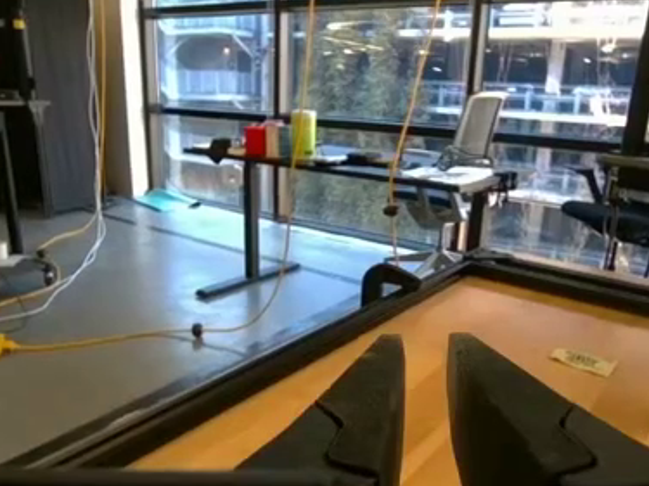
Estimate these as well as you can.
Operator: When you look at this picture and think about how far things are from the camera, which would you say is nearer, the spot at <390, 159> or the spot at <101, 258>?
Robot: the spot at <390, 159>
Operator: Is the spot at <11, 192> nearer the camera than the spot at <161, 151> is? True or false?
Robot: true
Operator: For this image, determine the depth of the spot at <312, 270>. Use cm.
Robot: 337 centimeters
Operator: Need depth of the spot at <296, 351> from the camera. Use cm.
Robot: 53 centimeters
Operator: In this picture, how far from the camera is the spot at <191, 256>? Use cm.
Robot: 351 centimeters
